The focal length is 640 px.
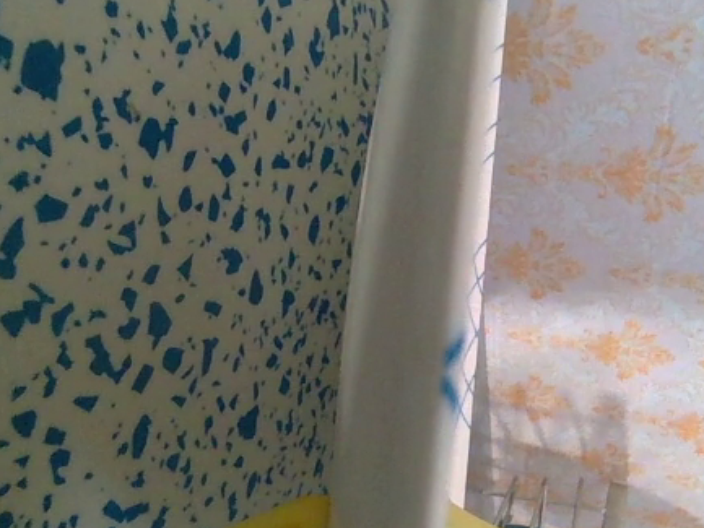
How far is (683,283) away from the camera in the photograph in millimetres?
375

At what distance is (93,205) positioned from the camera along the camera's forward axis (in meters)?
0.091

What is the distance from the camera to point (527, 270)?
0.413 m

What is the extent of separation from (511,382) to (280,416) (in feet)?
1.242

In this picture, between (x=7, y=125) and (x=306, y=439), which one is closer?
(x=7, y=125)

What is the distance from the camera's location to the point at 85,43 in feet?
0.281

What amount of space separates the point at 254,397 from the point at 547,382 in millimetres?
386

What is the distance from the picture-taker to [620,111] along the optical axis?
32.0 centimetres

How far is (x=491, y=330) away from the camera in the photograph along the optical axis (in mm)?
464

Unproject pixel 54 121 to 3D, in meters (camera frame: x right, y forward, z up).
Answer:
(-0.038, 0.083, 0.018)

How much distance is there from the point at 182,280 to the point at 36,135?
38mm

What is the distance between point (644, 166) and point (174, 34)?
296 mm

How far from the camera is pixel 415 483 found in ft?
0.215

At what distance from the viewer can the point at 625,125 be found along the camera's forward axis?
325mm

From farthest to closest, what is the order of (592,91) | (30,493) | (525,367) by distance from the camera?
(525,367), (592,91), (30,493)

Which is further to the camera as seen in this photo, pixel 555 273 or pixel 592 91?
pixel 555 273

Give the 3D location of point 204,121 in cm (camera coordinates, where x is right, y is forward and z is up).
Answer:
(-2.6, 11.1, 2.5)

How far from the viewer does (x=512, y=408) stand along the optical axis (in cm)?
51.7

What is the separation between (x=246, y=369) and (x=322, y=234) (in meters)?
0.040

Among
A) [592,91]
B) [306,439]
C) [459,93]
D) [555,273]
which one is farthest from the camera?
[555,273]

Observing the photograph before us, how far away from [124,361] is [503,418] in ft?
1.551

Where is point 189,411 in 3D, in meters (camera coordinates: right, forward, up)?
(-0.030, 0.118, -0.028)

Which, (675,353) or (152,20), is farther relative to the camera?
(675,353)
